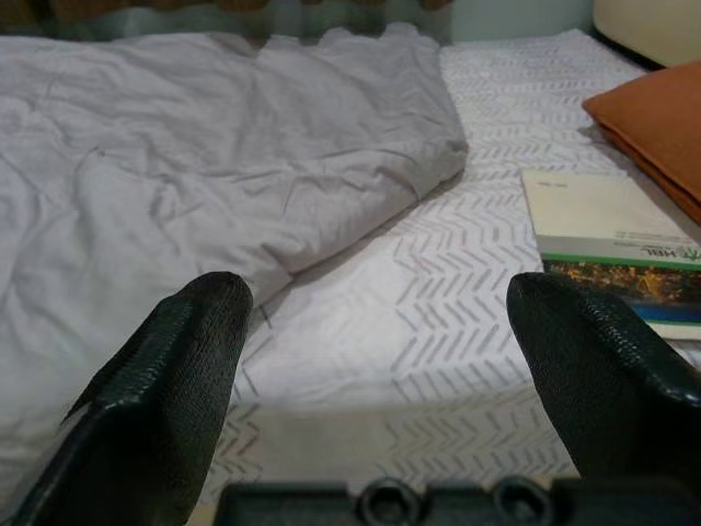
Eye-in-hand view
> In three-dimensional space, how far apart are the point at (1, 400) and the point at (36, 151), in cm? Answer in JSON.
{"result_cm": 49.7}
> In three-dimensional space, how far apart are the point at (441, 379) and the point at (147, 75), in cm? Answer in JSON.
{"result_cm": 86.5}
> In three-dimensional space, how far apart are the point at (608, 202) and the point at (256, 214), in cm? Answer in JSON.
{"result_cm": 44.1}
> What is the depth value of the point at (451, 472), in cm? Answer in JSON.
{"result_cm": 48.6}
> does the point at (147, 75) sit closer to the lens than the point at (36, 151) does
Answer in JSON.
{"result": false}
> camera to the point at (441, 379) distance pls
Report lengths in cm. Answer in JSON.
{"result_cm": 41.0}
